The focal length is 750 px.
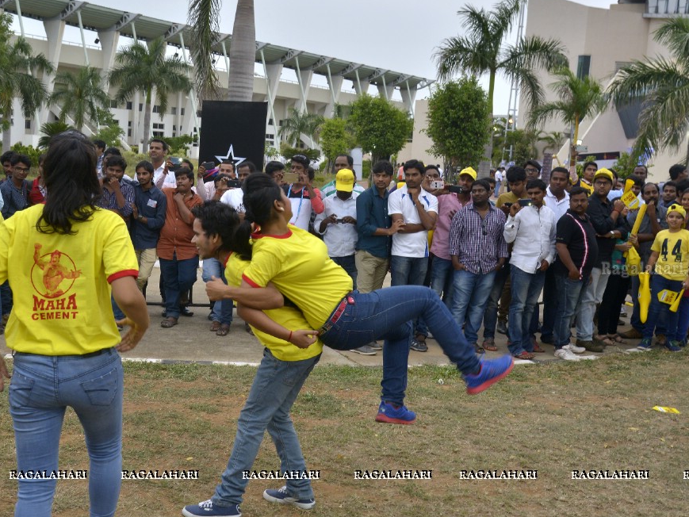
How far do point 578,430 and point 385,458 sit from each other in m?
1.75

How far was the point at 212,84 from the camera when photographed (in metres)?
14.2

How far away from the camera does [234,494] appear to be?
4.04 meters

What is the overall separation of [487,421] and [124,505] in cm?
295

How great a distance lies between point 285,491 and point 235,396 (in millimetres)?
2014

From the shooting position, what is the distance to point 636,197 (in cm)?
1096

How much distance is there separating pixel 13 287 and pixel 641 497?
3790 mm

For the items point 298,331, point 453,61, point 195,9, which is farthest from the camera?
point 453,61

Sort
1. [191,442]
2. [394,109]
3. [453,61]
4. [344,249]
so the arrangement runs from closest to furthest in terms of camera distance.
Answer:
[191,442] < [344,249] < [453,61] < [394,109]

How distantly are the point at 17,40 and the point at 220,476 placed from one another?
172 ft

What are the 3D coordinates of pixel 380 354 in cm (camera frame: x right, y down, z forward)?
(39, 104, 826)

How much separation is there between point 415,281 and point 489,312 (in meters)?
1.02

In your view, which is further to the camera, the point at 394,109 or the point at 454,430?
the point at 394,109

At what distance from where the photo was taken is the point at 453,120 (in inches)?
1279

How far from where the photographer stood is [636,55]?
166 feet

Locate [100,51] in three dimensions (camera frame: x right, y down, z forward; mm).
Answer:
(-20186, -17070, 61525)

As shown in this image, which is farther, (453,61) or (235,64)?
(453,61)

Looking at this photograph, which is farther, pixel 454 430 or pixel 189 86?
pixel 189 86

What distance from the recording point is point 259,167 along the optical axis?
34.0ft

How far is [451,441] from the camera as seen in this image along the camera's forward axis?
5.45 m

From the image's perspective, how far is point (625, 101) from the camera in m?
19.7

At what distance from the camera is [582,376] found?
306 inches

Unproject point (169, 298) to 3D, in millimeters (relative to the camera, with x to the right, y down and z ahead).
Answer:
(-2070, 472, 8856)
